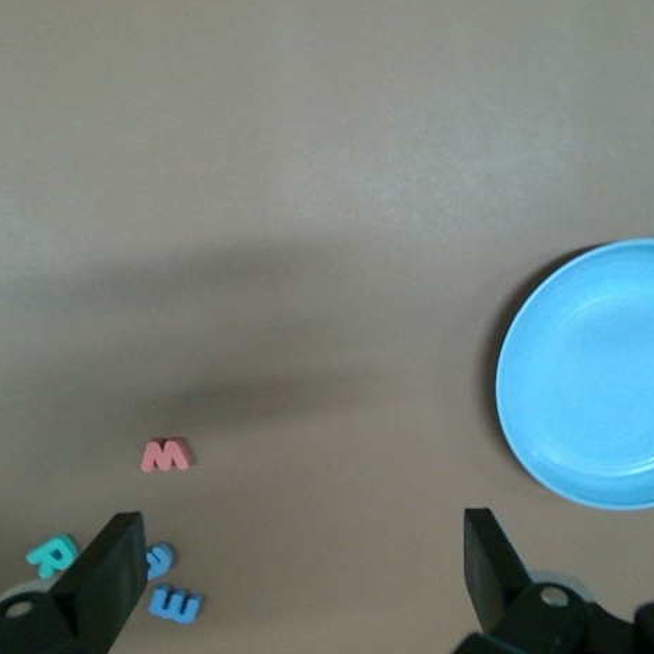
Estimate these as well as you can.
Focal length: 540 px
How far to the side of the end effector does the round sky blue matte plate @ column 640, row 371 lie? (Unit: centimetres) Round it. 24 centimetres to the right, more or less.
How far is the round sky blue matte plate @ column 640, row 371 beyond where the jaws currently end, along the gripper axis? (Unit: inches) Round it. Around 9 inches to go.
